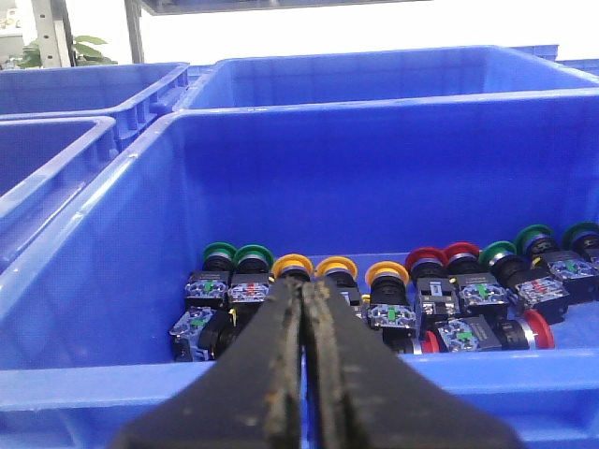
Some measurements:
Find the difference in distance from the camera, the surface at x=93, y=75 versus the surface at x=155, y=293. I need it in centimeters. Round it. Just the number.
34
Find the difference in distance from the camera, the surface at x=8, y=82 versus the surface at x=479, y=412. I need it in centimeters. Round it. Just the number.
61
Find the difference in distance from the camera, the surface at x=301, y=361 versus the surface at x=372, y=377. I need it in centimeters. Round it. Just the number.
4
Find the depth of the surface at x=77, y=152. I need it in centimeters. Round it. Just the number.
34
how far the surface at x=479, y=412 from the surface at x=93, y=75
I need it in centimeters. Round it. Just the number.
72
